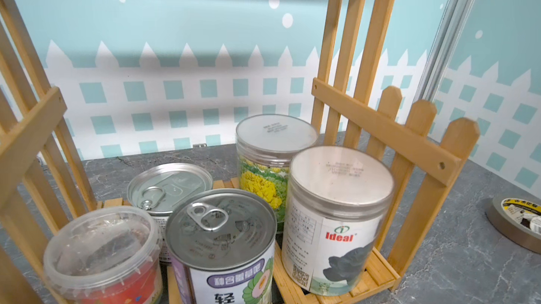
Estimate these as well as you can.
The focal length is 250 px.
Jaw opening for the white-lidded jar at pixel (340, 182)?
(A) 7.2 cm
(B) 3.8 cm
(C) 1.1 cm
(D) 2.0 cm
A
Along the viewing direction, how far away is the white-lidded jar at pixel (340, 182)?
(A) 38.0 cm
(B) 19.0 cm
B
